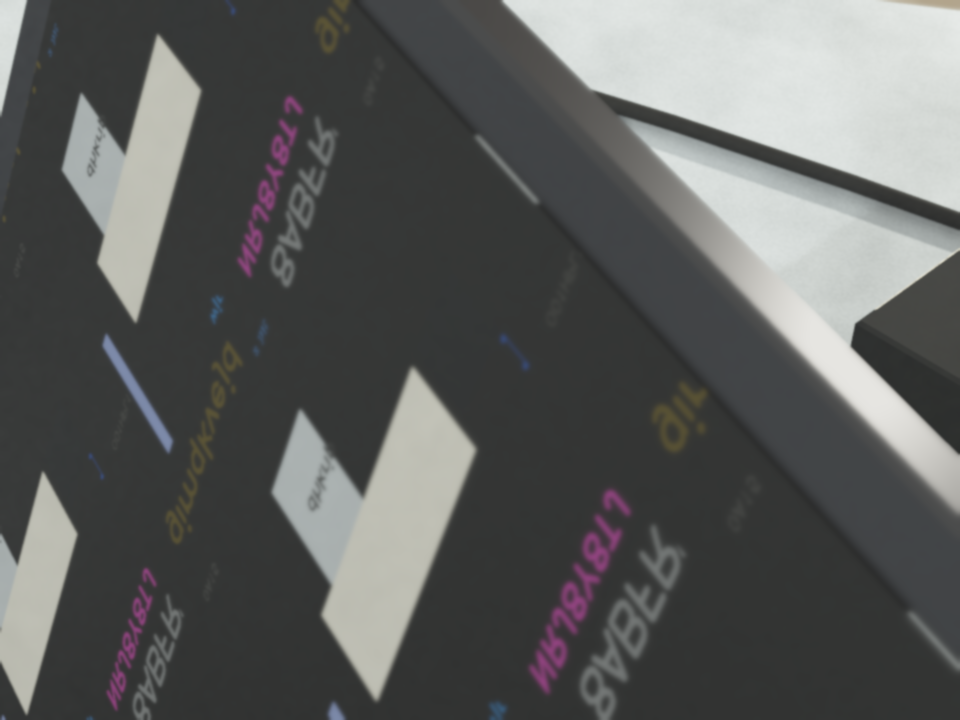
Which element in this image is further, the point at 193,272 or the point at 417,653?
the point at 193,272

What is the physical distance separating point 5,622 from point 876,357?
181mm

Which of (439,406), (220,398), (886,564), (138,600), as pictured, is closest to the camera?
(886,564)

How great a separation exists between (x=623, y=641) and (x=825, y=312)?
1.110ft

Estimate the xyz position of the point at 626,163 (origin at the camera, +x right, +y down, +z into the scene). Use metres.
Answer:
(0.014, -0.018, 0.199)

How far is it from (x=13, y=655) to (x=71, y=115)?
0.277 feet

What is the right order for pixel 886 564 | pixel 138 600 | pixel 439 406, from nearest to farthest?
pixel 886 564, pixel 439 406, pixel 138 600

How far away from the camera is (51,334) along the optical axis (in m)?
0.306

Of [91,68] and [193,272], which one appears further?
[91,68]

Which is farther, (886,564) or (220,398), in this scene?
(220,398)

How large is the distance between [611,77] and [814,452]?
43.5 centimetres

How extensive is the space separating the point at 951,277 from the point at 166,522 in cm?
20.6

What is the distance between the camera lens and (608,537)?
0.199m

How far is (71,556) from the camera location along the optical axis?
0.303 metres

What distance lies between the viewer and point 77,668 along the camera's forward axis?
30.3cm

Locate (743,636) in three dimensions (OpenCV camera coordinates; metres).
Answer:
(0.023, 0.024, 0.184)

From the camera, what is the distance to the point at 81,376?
0.977 feet

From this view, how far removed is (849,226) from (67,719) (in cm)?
30.5

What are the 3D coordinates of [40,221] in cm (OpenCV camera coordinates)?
(-6.4, -2.0, 30.8)

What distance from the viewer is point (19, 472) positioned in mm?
318

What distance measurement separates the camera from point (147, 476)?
28.1 cm

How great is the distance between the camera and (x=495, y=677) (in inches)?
8.49

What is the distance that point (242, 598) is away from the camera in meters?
0.260
